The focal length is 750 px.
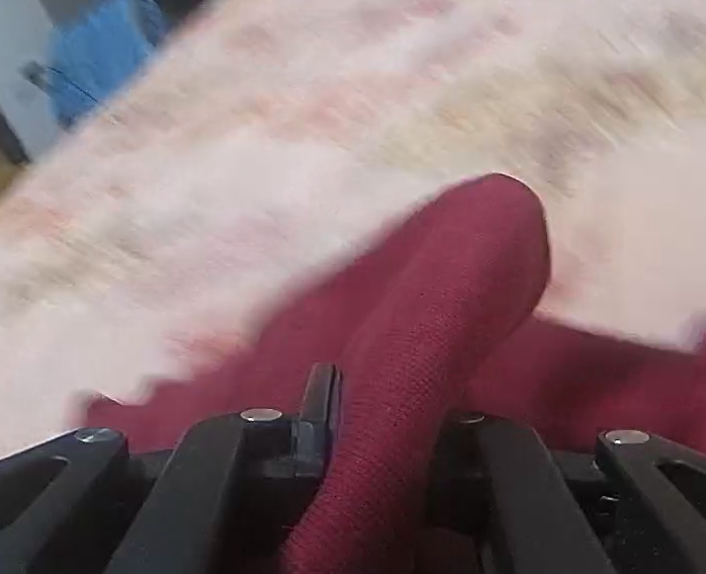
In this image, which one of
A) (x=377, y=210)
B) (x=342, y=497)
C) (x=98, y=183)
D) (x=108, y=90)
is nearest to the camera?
(x=342, y=497)

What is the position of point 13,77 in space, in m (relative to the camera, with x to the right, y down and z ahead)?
(-1.291, -0.764, 2.581)

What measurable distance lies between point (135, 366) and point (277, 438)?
40.3 cm

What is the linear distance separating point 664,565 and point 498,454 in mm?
28

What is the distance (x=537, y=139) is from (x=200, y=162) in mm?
488

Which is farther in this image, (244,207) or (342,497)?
(244,207)

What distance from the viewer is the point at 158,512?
0.08 metres

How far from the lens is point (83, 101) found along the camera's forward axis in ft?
8.90

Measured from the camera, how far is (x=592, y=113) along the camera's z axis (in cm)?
42.1

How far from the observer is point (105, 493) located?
8.4cm

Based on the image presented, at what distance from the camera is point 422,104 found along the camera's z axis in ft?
1.90

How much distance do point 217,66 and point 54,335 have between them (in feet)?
3.21

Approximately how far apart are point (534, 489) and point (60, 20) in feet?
10.58

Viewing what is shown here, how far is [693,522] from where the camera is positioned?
0.07m

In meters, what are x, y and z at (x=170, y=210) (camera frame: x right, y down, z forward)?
(-0.182, -0.074, 0.736)

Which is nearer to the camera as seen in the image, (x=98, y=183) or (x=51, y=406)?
(x=51, y=406)

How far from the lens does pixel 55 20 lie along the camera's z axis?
2.82 m

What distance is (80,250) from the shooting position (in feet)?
2.57

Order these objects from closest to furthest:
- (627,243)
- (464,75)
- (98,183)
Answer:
(627,243) < (464,75) < (98,183)

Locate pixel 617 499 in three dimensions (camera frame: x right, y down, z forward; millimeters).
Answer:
(31, 26, 83)

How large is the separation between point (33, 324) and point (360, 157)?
33.1cm

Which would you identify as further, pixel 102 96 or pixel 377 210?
pixel 102 96

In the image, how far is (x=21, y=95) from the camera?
8.573 feet
